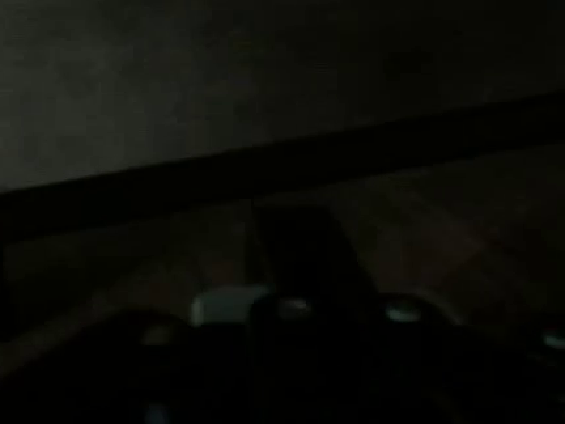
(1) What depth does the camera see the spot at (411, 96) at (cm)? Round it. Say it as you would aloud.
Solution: One hundred twelve centimetres.
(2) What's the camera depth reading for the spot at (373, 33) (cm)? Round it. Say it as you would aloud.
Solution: One hundred eight centimetres.
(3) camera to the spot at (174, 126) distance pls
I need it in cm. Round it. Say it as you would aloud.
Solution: One hundred five centimetres.
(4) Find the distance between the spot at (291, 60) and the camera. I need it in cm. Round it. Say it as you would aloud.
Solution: One hundred seven centimetres.
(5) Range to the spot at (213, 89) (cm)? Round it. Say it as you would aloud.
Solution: One hundred five centimetres.
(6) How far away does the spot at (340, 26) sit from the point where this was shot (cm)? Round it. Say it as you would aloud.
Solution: One hundred seven centimetres.
